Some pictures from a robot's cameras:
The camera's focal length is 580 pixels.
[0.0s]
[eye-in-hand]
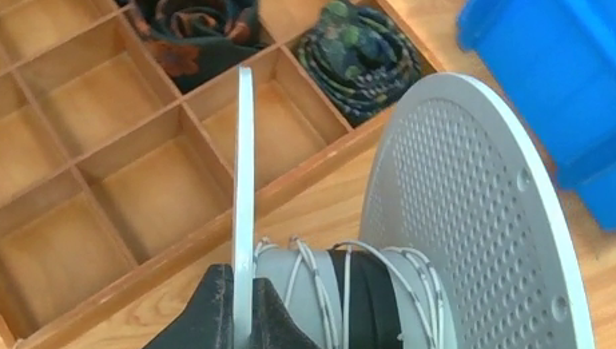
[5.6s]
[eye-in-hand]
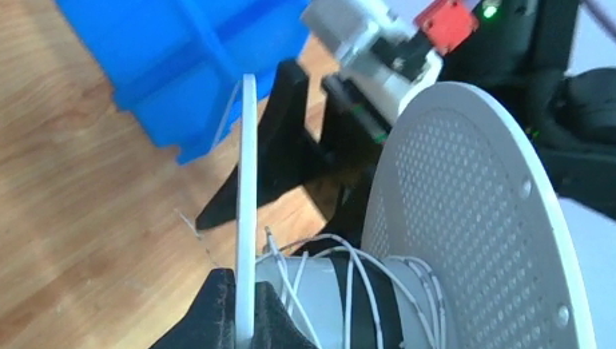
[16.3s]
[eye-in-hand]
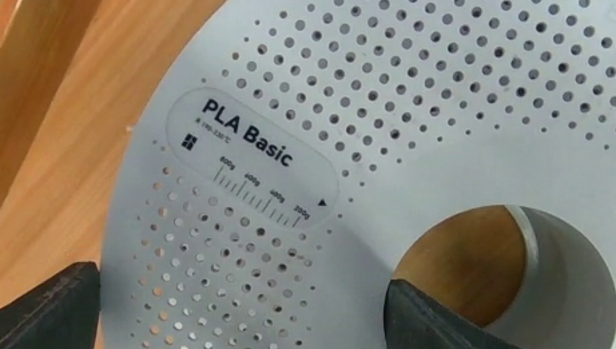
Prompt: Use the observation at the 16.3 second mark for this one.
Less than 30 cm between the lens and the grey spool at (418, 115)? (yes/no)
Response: yes

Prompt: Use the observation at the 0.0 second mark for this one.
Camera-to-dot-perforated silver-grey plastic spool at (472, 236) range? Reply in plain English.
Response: The depth of the dot-perforated silver-grey plastic spool at (472, 236) is 15.3 cm.

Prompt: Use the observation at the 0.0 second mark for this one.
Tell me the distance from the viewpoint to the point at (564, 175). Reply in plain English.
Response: Seen from the camera, the point at (564, 175) lies at a depth of 45.1 cm.

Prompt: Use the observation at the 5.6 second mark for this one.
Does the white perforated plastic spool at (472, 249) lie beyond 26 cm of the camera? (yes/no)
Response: no

